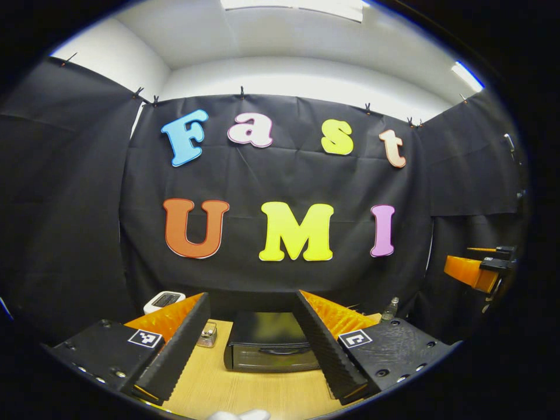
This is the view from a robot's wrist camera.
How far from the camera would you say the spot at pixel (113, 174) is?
572 mm.
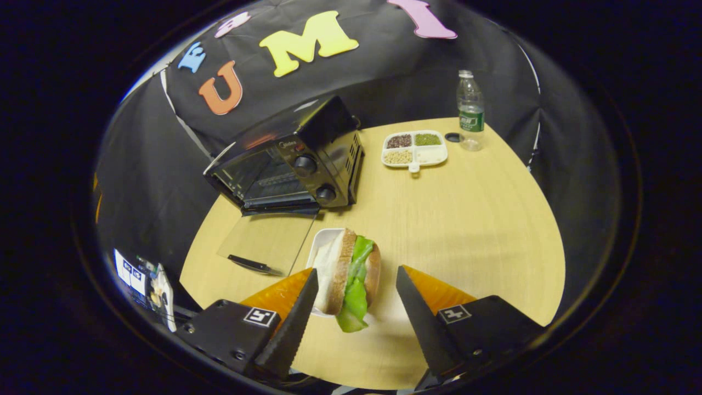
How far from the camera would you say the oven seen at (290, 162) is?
250 mm.
